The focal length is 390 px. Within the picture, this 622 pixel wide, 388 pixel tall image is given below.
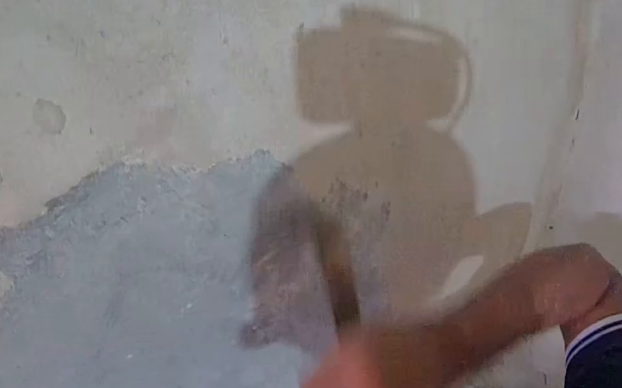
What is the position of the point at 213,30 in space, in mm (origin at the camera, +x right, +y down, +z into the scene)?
(-44, -74, 164)

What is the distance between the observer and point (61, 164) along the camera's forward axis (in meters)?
0.155

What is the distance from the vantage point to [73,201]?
0.169 metres

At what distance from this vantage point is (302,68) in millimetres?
204

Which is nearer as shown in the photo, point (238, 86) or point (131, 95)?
point (131, 95)

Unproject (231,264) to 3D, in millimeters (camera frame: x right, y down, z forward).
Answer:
(-52, 48, 255)

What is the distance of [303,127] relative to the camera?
0.744 ft

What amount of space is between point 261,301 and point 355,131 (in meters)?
0.146

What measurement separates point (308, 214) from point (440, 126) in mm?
133

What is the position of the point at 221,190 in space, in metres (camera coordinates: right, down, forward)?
(-0.050, -0.002, 0.217)

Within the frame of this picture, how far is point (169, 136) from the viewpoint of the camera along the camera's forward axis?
181 mm

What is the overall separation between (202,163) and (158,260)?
6.8cm

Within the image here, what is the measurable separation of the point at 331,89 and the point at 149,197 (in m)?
0.120

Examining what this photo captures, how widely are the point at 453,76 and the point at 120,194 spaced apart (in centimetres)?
25.0

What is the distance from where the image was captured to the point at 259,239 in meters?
0.256

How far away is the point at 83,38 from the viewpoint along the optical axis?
13.2cm

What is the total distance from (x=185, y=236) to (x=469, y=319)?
0.692 feet

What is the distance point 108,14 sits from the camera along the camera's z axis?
0.134 metres

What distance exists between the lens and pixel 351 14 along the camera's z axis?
20.2 cm
